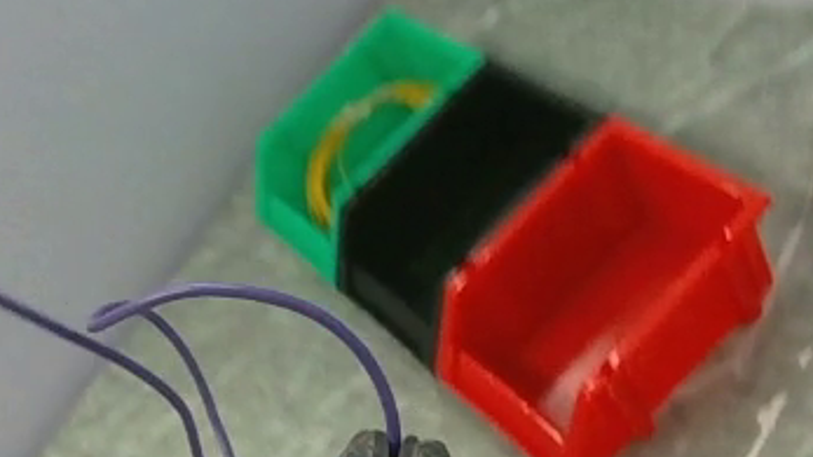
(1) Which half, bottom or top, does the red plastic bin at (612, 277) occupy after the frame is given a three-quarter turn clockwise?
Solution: top
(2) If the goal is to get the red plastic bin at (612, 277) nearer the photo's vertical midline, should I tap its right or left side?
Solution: right
